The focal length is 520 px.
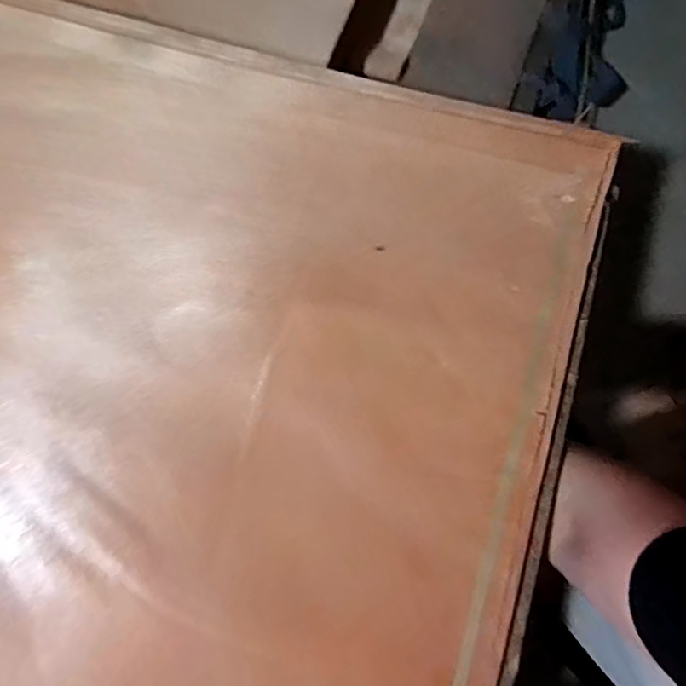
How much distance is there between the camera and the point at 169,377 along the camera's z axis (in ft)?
1.058

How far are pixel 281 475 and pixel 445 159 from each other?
0.229 m

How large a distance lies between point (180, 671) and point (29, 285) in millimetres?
248

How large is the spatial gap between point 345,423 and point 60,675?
214 millimetres

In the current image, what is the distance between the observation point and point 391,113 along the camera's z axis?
348 mm

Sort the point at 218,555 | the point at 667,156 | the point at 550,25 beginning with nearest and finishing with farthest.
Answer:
the point at 218,555
the point at 550,25
the point at 667,156

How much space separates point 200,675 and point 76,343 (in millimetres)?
208

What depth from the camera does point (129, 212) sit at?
1.119 ft

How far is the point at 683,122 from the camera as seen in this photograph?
2.885ft

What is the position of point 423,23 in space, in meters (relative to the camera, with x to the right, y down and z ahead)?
(0.120, -0.480, 0.761)

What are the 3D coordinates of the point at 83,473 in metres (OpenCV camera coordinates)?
(-0.155, 0.077, 0.311)

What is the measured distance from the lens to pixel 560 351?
338 mm

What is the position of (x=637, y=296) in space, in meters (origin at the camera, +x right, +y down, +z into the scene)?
(0.494, -0.080, 0.908)

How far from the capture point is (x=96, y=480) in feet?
1.022

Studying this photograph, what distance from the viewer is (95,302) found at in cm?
32.5

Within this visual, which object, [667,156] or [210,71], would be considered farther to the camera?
[667,156]

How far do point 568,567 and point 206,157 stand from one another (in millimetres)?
369

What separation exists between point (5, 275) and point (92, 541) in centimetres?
17.6

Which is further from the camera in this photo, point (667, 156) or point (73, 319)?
point (667, 156)

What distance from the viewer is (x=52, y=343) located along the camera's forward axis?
0.319 metres

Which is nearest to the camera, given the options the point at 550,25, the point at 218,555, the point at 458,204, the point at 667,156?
the point at 218,555

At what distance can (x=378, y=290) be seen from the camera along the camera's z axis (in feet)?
1.135
